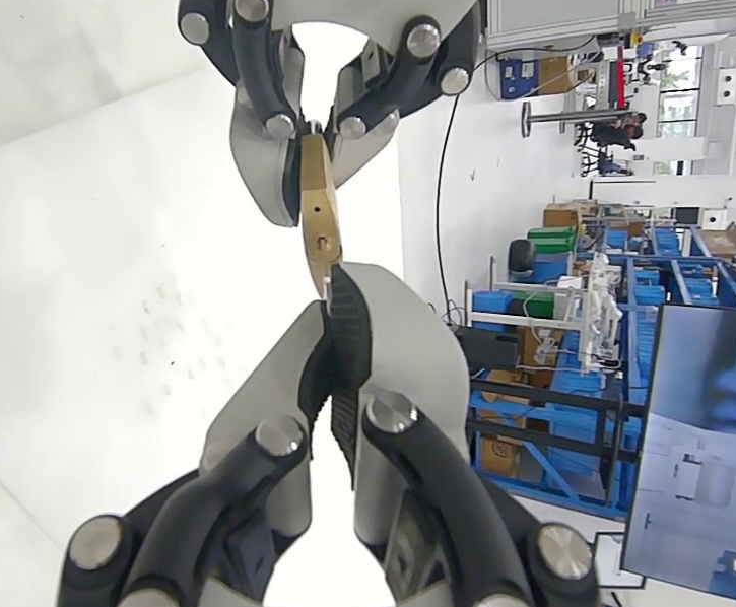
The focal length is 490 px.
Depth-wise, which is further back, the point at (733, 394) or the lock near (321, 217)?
The point at (733, 394)
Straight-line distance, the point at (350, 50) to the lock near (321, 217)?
31.5 cm
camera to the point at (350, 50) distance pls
39.4 cm
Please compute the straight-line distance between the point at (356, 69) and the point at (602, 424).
249.9 cm
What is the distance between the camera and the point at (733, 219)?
579.7 cm
